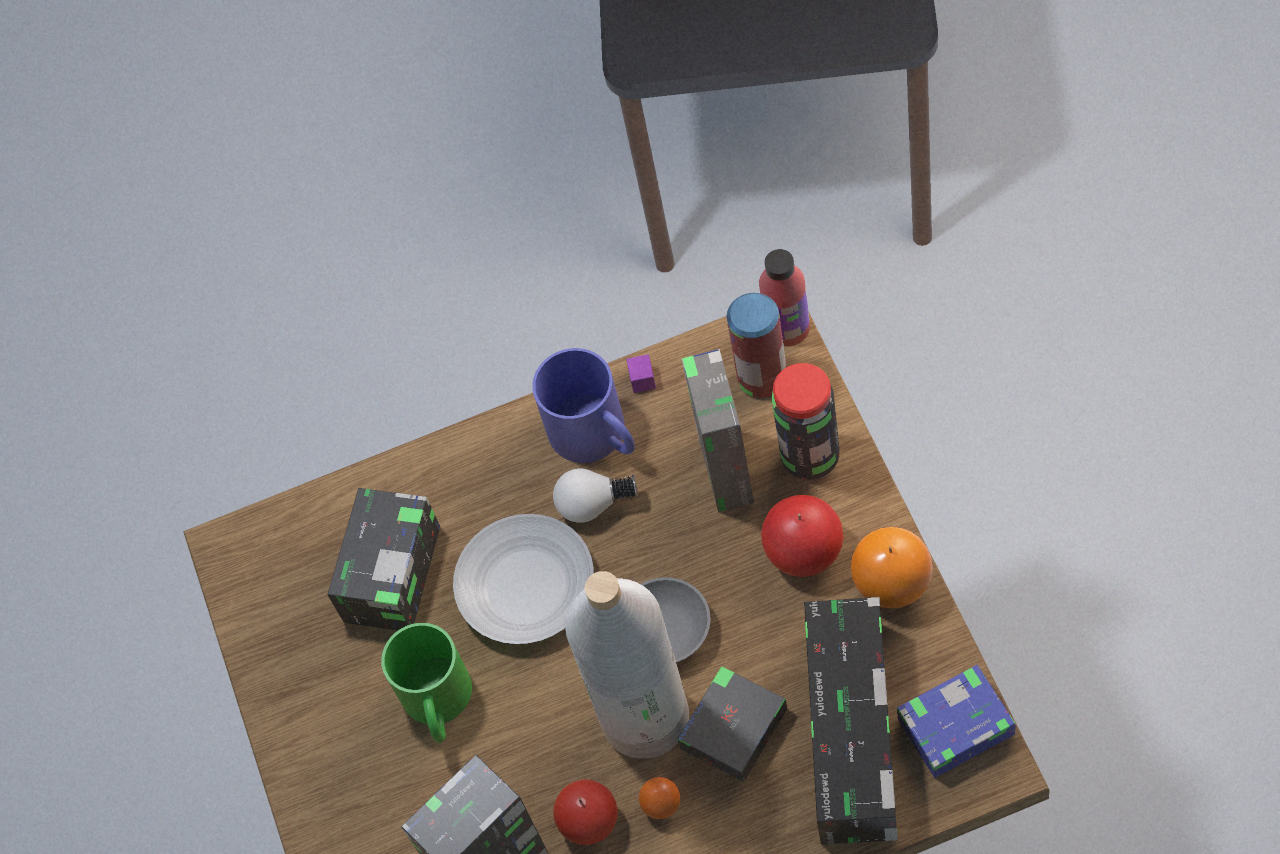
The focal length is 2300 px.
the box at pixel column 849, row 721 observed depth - 2.2 m
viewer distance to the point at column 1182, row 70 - 3.5 m
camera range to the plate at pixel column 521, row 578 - 2.4 m
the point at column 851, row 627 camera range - 2.2 m
